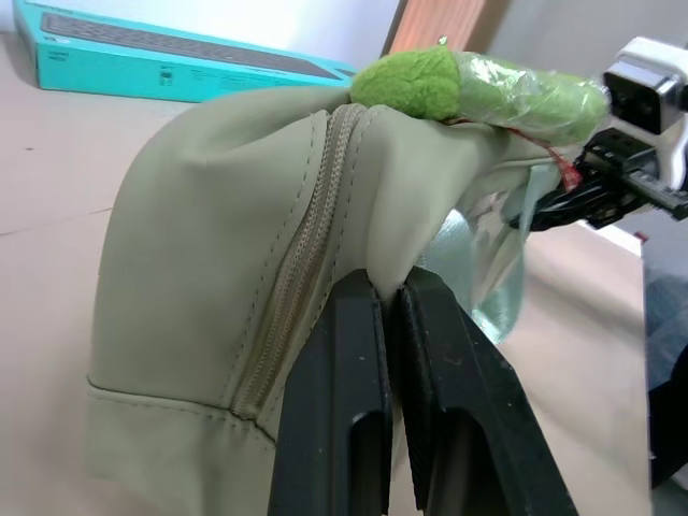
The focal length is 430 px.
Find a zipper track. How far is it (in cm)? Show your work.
Location: (299, 269)
Edges: (248, 417), (354, 104)
Span in pixels = sqrt((354 - 248)^2 + (417 - 104)^2) = 330 px
Physical span ≈ 8.3 cm
Depth = focal length * physical span / span in pixels = 430 * 8.3 / 330 = 10.8 cm
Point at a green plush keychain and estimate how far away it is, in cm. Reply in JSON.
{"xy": [438, 83], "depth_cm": 10.4}
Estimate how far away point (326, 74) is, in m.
0.651
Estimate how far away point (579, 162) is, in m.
0.291
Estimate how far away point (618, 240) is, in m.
0.660
